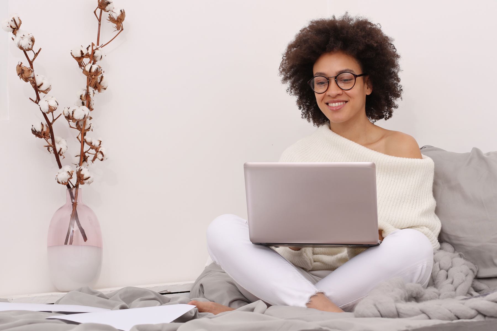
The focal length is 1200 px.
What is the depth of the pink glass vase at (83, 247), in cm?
322.8
